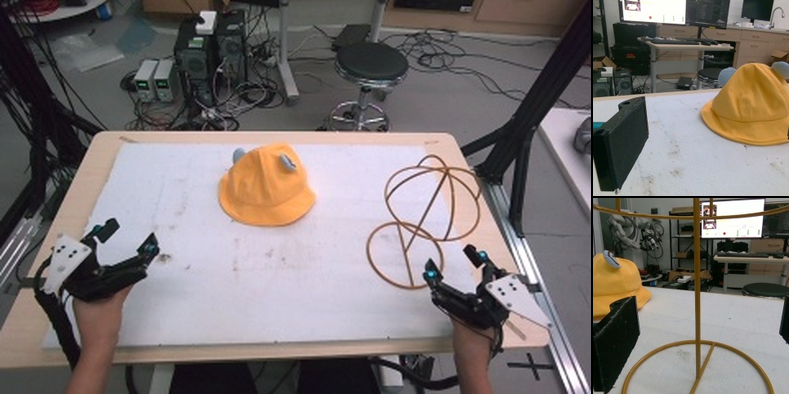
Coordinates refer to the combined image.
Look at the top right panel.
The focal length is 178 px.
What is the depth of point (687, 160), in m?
0.257
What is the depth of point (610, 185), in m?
0.066
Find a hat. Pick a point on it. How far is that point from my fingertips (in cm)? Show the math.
Where the fingertips would meet: pixel (716, 109), depth: about 11.4 cm
Hat: pixel (752, 106), depth: about 32.1 cm
Ahead = object depth - fingertip depth = 32.1 - 11.4 = 20.7 cm
Right of the fingertips: about 8.4 cm
Down from the fingertips: about 0.8 cm
Straight-line distance = sqrt(ahead^2 + right^2 + down^2) = sqrt(20.7^2 + 8.4^2 + 0.8^2) = 22.4 cm
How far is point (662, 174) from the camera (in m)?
0.229
